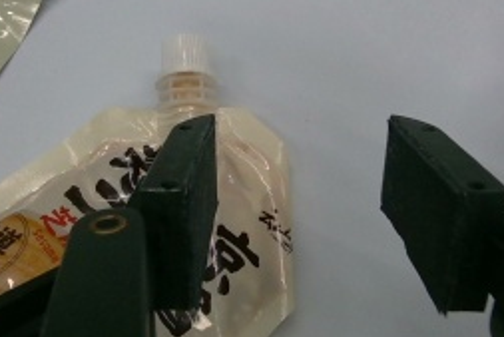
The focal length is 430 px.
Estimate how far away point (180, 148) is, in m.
0.086
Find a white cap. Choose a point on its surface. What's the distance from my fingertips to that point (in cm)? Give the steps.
Where the fingertips would meet: at (298, 146), depth ≈ 11.2 cm
White cap: at (184, 48), depth ≈ 18.5 cm
Forward = object depth - fingertip depth = 18.5 - 11.2 = 7.3 cm
Right of the fingertips ≈ -4.3 cm
Down from the fingertips ≈ -3.7 cm
Distance = √(forward² + right² + down²) = √(7.3² + (-4.3)² + (-3.7)²) = 9.2 cm
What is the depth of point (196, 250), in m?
0.075
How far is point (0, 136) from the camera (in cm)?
15.8
